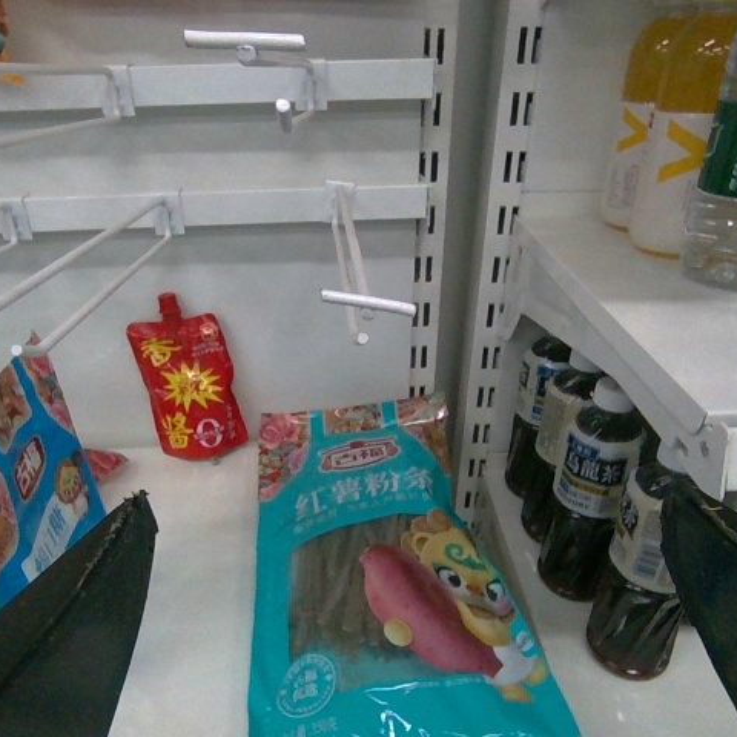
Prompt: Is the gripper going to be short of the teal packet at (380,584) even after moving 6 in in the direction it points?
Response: Yes.

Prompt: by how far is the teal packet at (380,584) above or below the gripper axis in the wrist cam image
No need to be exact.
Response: Down by 11 in.

